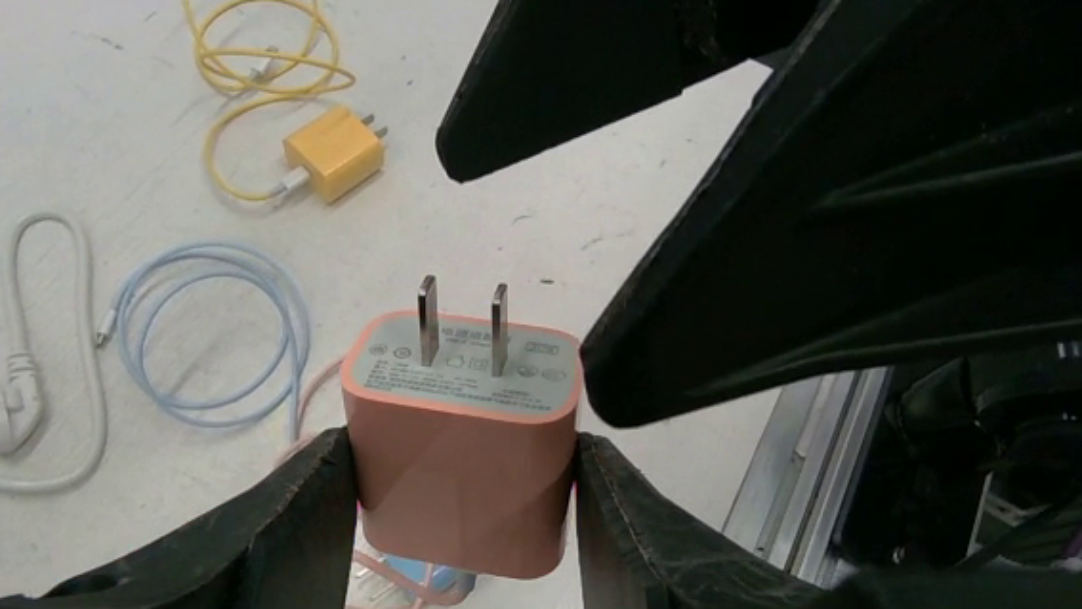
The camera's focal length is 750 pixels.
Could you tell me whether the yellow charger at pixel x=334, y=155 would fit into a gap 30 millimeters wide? no
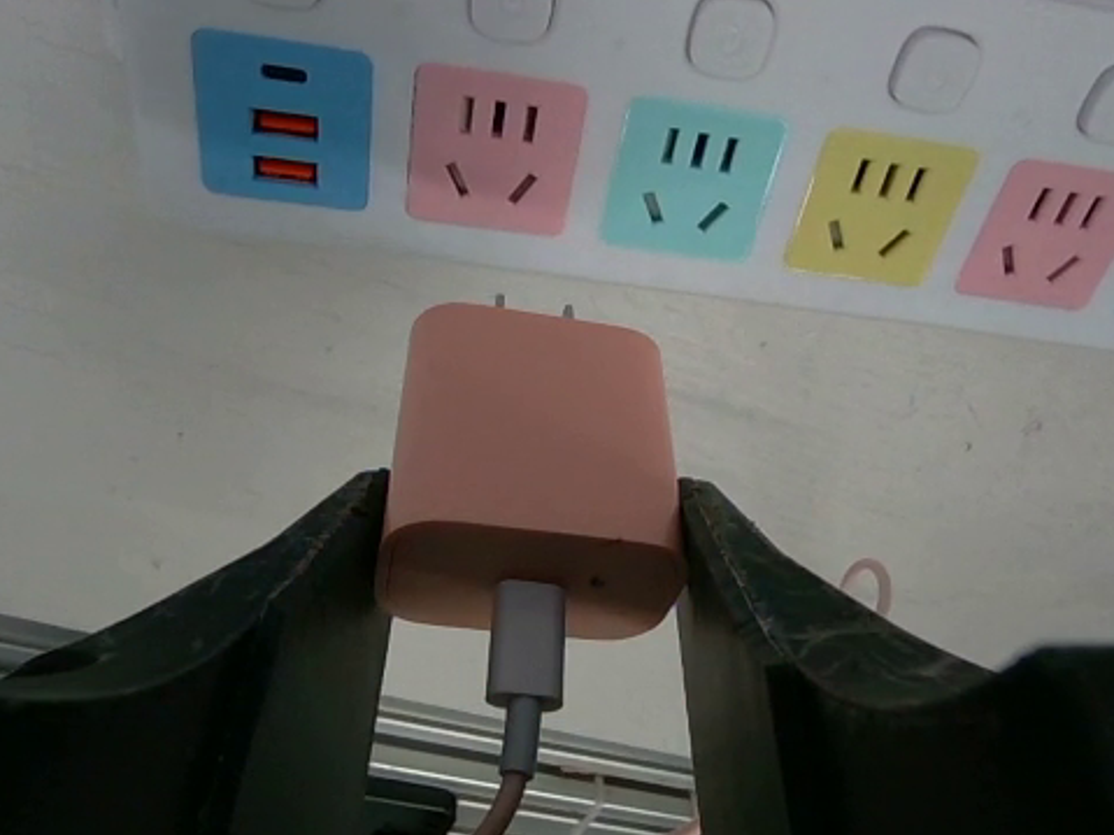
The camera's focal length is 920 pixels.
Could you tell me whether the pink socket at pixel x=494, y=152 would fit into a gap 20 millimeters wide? no
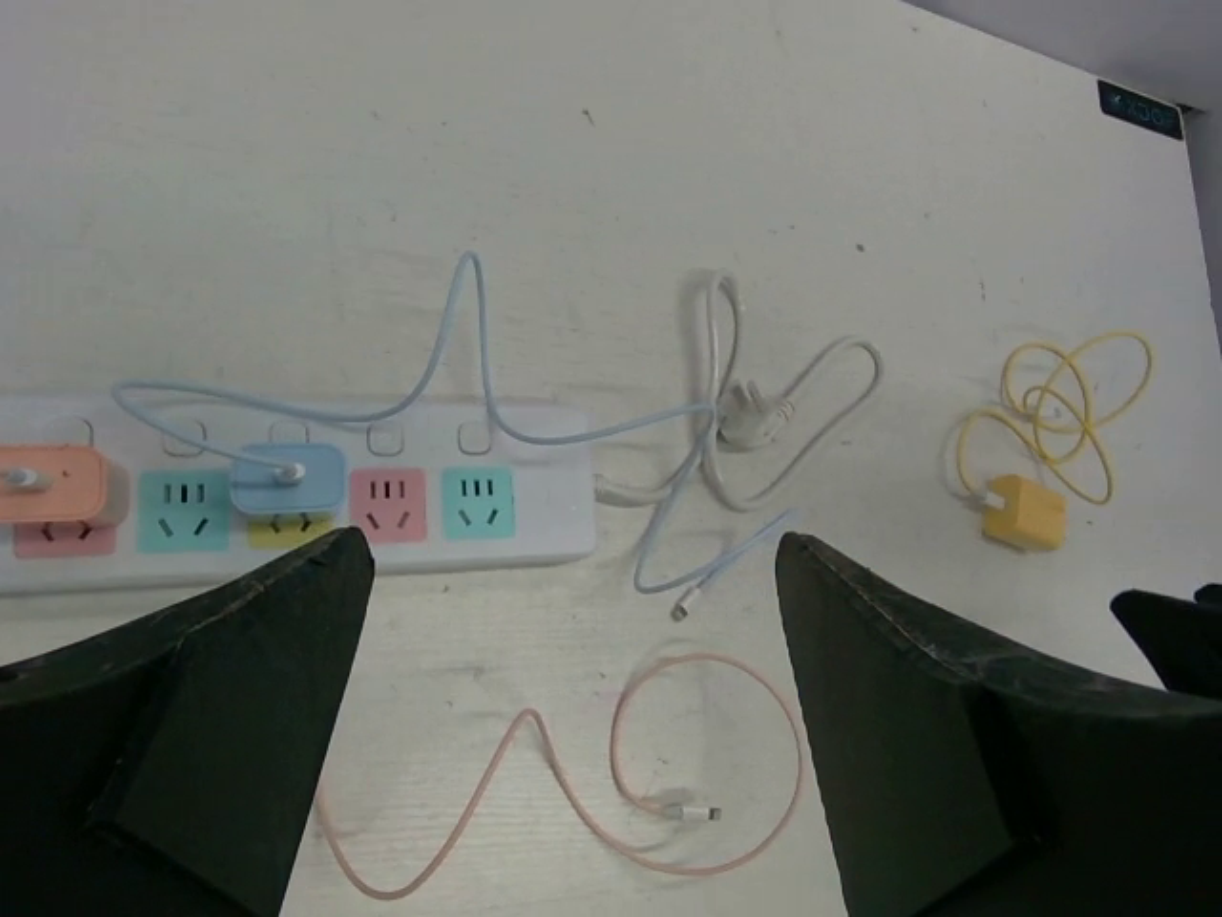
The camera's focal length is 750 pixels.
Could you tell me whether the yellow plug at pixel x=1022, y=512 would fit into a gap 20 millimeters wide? no
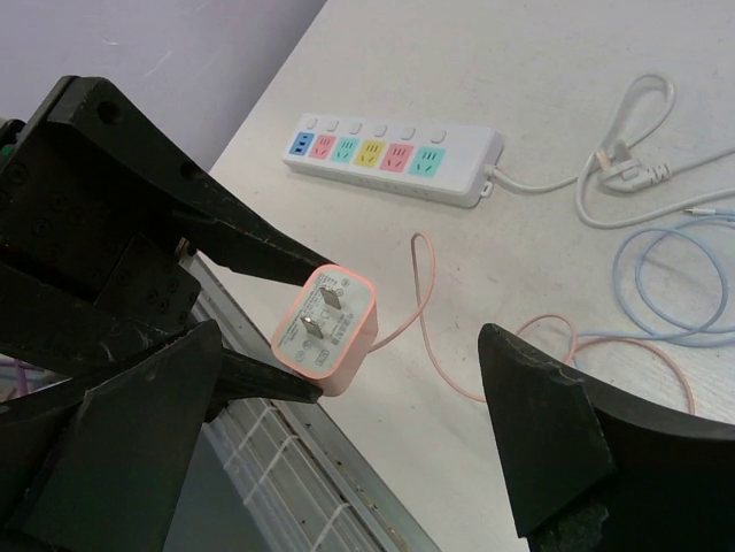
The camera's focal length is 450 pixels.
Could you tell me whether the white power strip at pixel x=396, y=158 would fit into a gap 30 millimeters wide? no
